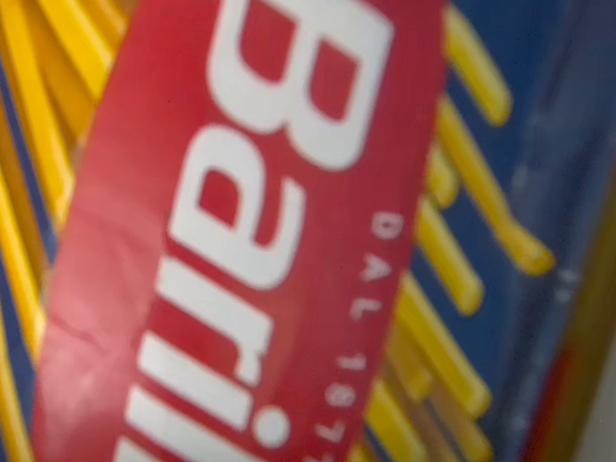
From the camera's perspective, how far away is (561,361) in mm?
99

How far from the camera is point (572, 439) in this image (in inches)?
3.88

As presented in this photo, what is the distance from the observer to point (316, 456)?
0.055m

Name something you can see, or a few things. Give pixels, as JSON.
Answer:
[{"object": "dark blue Barilla box", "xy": [247, 135]}]

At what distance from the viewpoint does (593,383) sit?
0.317 feet

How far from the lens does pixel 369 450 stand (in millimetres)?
57

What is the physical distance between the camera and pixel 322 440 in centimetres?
5.5

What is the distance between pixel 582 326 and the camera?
0.318ft
